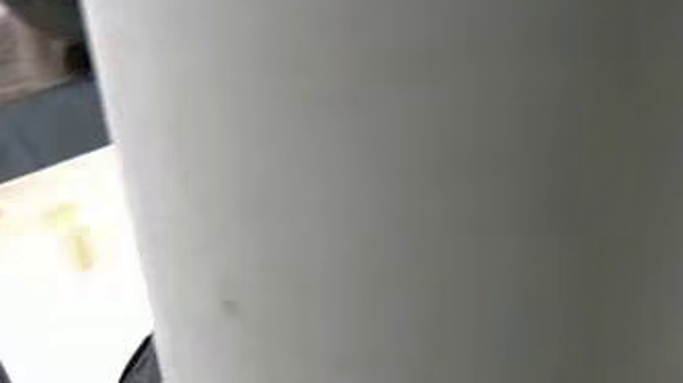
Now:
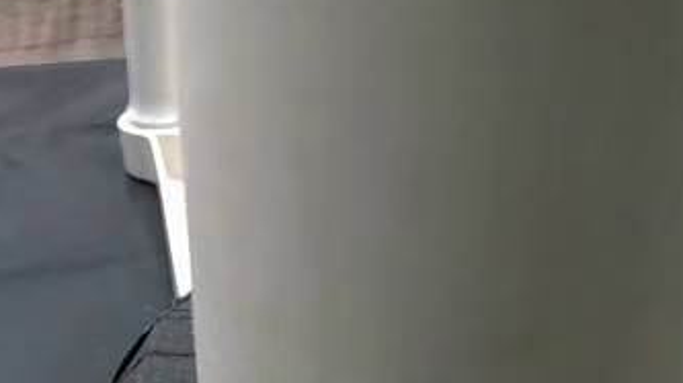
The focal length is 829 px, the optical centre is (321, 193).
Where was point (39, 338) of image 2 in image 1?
out of view
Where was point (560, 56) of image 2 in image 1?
out of view
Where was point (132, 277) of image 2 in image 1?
out of view
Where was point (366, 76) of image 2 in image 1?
out of view
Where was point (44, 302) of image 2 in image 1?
out of view
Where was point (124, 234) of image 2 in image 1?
out of view
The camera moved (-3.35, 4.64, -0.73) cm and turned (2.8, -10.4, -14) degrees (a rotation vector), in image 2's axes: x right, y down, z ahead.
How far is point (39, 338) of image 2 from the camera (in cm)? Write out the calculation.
Same point in image 1: out of view, so can't triangulate
Estimated depth: about 40.2 cm
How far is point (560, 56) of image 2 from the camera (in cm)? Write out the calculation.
Same point in image 1: out of view, so can't triangulate
Estimated depth: about 4.6 cm
